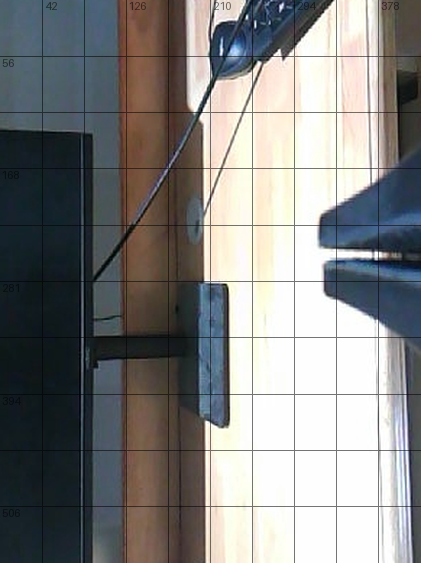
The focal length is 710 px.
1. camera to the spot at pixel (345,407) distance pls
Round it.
around 61 centimetres
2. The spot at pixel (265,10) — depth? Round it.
around 68 centimetres
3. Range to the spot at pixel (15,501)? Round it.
around 83 centimetres
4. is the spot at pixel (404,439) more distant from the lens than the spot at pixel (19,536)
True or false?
false
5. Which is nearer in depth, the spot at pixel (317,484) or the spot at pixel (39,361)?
the spot at pixel (317,484)
